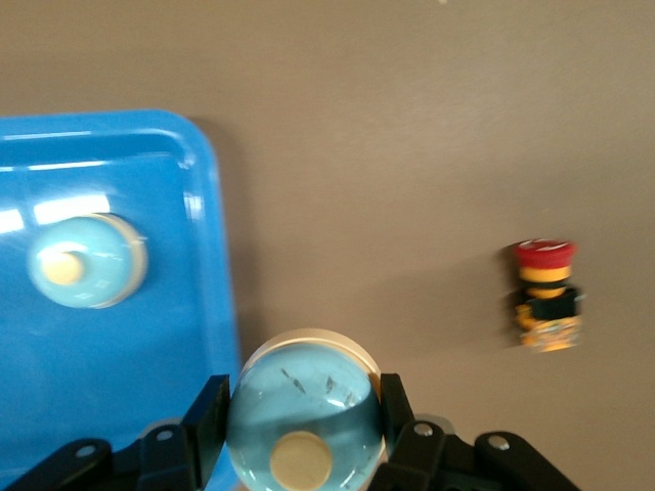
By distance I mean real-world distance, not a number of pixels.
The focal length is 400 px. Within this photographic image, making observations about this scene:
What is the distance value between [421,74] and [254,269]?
0.603ft

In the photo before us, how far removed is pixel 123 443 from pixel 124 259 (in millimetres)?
145

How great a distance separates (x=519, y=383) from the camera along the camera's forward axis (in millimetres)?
317

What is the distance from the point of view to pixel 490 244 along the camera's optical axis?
30.1 centimetres

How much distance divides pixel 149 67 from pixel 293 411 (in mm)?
245

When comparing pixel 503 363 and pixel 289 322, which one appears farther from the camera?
pixel 503 363

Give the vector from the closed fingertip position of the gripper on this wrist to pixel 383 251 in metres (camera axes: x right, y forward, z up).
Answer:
(0.050, 0.130, 0.057)

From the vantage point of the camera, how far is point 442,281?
30.1 centimetres

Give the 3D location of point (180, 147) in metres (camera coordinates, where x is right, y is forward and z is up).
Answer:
(-0.092, 0.244, 0.062)

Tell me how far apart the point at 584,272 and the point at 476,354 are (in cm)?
10.8

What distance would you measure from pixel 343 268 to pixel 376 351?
0.228 feet

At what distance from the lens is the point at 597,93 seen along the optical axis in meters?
0.29

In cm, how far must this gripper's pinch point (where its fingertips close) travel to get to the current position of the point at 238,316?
13.8

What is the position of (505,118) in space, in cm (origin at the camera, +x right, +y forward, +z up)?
(12.9, 29.0, 9.5)

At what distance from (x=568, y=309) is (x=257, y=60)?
0.28 meters

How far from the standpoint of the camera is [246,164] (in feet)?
0.91

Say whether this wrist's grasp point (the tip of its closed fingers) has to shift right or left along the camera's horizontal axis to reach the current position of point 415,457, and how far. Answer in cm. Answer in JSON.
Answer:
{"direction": "right", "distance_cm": 3.2}

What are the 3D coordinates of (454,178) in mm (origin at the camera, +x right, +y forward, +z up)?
(92, 292, 51)

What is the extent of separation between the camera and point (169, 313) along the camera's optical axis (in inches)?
11.16

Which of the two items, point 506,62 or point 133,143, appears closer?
point 133,143

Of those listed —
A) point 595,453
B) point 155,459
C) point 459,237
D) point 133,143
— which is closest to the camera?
point 155,459

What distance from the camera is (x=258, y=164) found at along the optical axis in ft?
0.91

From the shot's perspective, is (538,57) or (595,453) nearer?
(538,57)

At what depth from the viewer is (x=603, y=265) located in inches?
12.28

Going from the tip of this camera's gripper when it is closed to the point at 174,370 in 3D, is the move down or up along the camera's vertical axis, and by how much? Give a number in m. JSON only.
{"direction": "down", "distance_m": 0.031}

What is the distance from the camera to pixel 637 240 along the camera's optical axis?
12.28 inches

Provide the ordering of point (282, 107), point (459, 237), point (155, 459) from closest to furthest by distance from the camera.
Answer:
point (155, 459) → point (282, 107) → point (459, 237)
